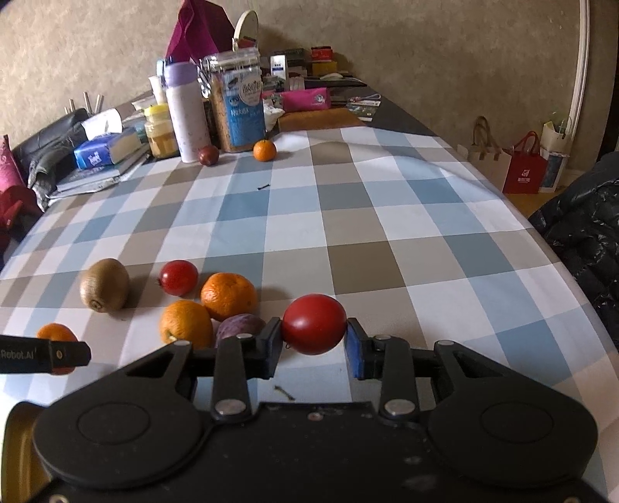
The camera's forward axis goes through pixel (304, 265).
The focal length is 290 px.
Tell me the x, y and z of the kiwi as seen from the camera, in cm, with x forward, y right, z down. (20.8, -19.2, 2.9)
